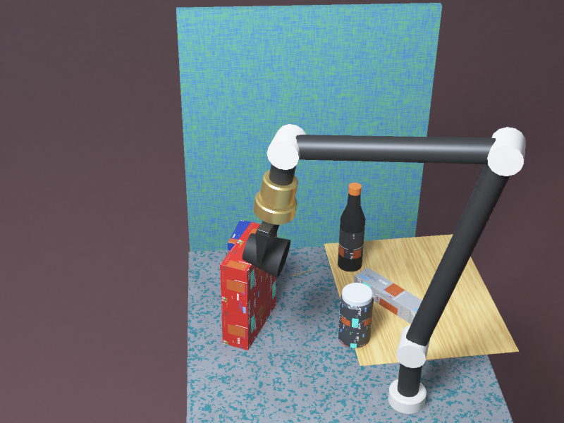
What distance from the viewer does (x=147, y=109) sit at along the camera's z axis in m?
4.733

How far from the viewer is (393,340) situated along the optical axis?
6.635 ft

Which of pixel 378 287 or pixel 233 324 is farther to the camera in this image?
pixel 378 287

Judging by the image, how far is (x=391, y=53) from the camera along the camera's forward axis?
2387mm

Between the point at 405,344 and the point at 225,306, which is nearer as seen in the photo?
the point at 405,344

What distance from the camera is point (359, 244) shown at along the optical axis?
7.164 feet

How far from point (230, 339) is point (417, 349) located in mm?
450

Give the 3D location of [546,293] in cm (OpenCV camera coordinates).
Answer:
(103.0, 32.0, 352.8)

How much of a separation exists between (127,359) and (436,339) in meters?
1.491

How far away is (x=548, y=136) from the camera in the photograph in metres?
4.550

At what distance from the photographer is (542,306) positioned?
3465 millimetres

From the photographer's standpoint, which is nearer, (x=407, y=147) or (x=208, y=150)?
(x=407, y=147)

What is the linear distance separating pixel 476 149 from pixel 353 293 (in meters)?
0.556

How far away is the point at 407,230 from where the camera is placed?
8.930 ft

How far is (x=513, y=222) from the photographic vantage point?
392.5cm

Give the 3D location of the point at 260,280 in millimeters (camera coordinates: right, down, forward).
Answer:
(-47, 150, 1966)
